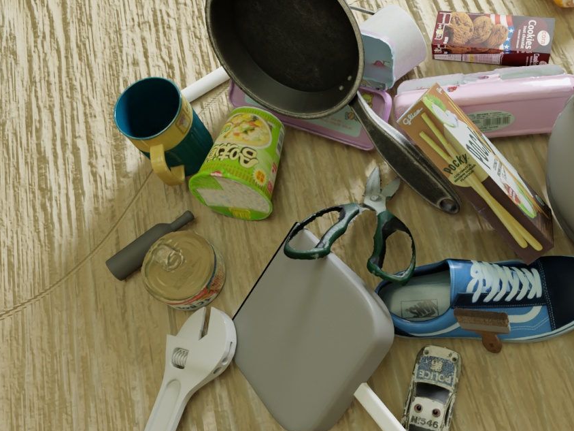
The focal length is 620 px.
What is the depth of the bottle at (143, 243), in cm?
74.2
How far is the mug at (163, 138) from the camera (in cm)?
74.8
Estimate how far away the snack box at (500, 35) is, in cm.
76.7
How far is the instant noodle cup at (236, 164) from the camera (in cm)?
73.2
